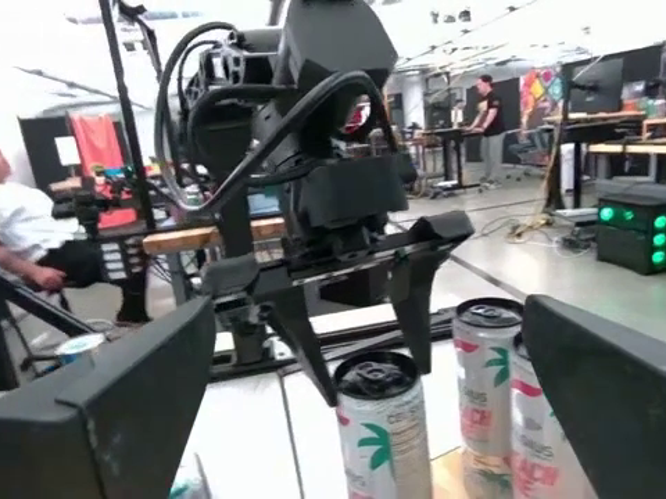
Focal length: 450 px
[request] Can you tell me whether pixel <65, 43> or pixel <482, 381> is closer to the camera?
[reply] pixel <482, 381>
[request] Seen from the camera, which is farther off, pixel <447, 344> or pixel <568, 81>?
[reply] pixel <568, 81>
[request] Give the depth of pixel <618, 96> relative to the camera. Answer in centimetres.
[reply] 324
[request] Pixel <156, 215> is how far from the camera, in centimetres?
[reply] 227
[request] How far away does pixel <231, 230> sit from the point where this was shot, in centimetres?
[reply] 62
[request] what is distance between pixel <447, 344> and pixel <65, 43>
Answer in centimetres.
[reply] 496
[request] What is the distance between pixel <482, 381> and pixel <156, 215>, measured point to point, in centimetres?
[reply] 221
